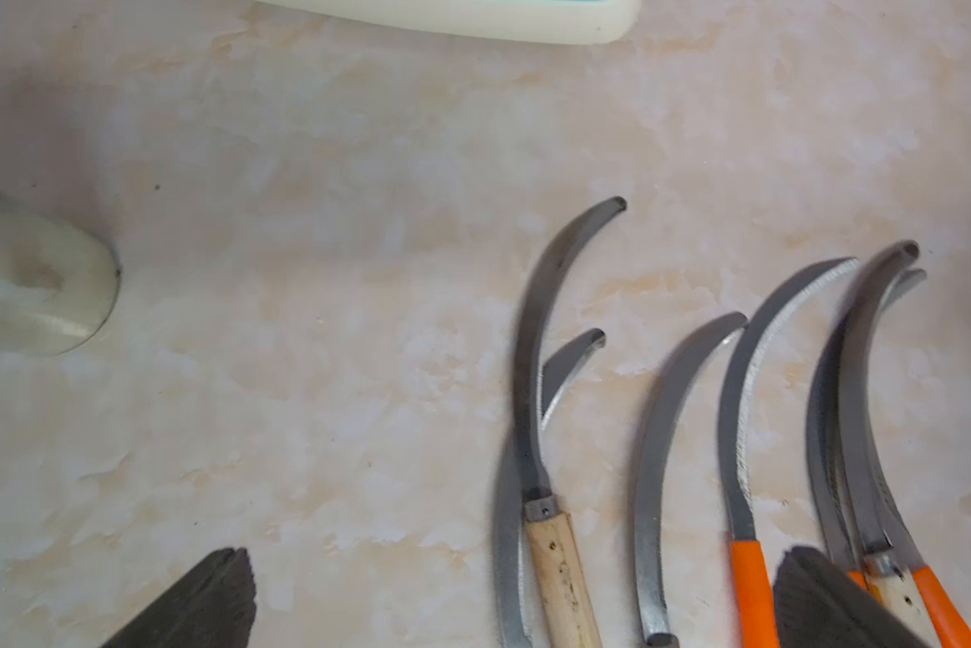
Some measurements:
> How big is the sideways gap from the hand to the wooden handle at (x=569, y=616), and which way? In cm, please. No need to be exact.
3 to the right
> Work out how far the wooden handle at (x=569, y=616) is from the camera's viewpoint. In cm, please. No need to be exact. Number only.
26
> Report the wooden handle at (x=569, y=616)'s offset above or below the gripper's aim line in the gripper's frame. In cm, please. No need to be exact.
16 down
